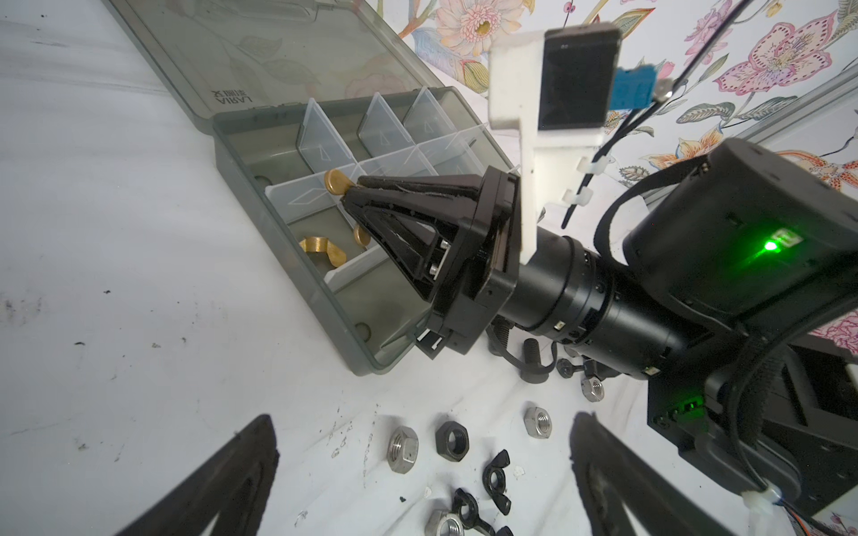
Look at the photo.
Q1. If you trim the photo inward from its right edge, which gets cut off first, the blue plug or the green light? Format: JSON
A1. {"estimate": "the green light"}

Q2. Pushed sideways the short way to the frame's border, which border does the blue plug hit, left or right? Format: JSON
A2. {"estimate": "right"}

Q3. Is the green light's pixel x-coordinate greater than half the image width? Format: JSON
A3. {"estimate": "yes"}

